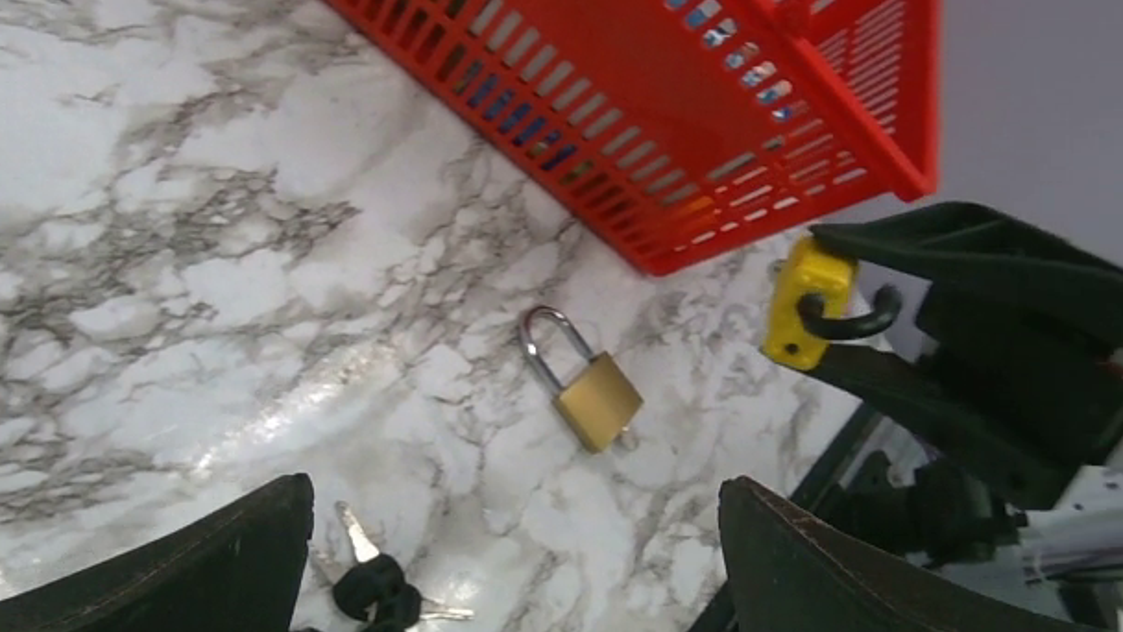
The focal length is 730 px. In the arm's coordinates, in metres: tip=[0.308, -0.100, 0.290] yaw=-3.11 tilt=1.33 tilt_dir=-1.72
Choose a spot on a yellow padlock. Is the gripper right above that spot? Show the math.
Yellow padlock: pixel (809, 302)
Going straight down, the gripper lands at: (212, 615)
Error right in the image ≈ 0.153 m
Error up in the image ≈ 0.106 m
Image right, in the arm's axes = (cos(yaw), sin(yaw)) = (cos(-3.11), sin(-3.11)) = (-1.000, -0.032)
Image up, in the arm's axes = (-sin(yaw), cos(yaw)) = (0.032, -1.000)
Move = error right × image right + error up × image up = 0.153 × (-1.000, -0.032) + 0.106 × (0.032, -1.000) = (-0.150, -0.111) m
New position = tip + move = (0.308, -0.100) + (-0.150, -0.111) = (0.158, -0.211) m
Length of the move = √((-0.150)² + (-0.111)²) = 0.187 m
Lined up (within 0.02 m)? 0.187 ≥ 0.02, so no
